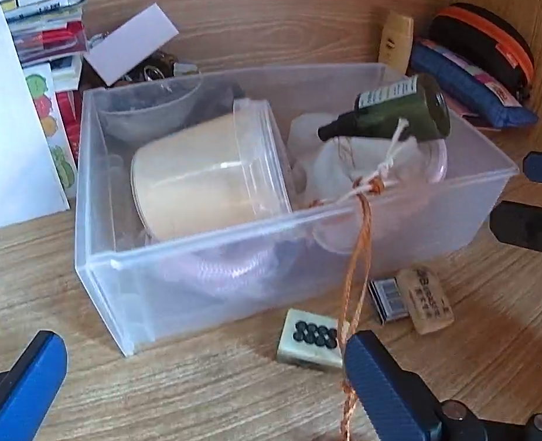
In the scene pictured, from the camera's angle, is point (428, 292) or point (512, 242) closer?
point (512, 242)

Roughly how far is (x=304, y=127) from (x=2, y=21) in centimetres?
22.2

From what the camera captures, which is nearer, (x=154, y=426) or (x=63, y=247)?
(x=154, y=426)

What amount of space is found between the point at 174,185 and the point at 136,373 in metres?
0.10

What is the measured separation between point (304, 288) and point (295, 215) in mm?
62

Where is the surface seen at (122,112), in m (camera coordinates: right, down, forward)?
(-0.107, -0.081, 0.242)

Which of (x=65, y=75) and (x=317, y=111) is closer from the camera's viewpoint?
(x=65, y=75)

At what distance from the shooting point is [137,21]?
234 mm

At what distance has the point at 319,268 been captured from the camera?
183mm

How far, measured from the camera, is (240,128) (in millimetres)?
145

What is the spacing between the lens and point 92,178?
0.16m

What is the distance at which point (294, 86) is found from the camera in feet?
0.91

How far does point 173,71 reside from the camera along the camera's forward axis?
285mm

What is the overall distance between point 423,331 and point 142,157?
17.3 centimetres

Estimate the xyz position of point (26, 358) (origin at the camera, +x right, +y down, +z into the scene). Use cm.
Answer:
(-6.7, 3.8, 7.8)

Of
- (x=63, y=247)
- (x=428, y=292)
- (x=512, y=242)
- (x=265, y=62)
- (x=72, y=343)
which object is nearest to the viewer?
(x=512, y=242)

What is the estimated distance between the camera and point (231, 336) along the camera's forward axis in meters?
0.18

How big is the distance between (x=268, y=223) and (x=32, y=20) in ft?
0.65

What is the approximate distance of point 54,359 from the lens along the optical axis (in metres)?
0.09

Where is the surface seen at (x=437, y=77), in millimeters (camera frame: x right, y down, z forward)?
(210, -172, 385)

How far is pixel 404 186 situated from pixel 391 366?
92mm

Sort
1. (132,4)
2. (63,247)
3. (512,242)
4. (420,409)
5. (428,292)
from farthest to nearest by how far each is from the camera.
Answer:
(132,4), (63,247), (428,292), (512,242), (420,409)

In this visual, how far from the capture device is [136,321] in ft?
0.50
